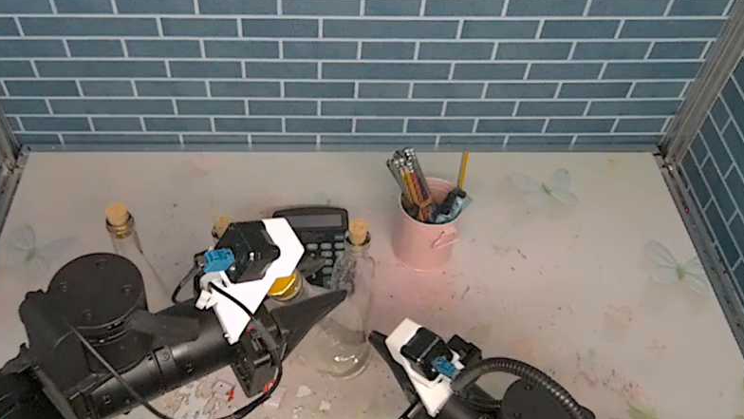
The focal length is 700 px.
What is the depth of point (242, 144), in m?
1.27
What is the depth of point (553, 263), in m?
1.09
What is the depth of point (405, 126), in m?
1.24
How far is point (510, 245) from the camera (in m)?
1.11
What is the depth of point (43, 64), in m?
1.13
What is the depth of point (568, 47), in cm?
111.4
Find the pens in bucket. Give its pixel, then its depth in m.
(403, 164), 0.972 m
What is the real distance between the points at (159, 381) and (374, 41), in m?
0.76
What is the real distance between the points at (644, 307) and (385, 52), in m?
0.56
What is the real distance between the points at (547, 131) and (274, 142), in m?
0.49
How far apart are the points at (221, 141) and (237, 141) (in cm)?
2.9
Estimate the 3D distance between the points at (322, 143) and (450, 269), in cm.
34.7
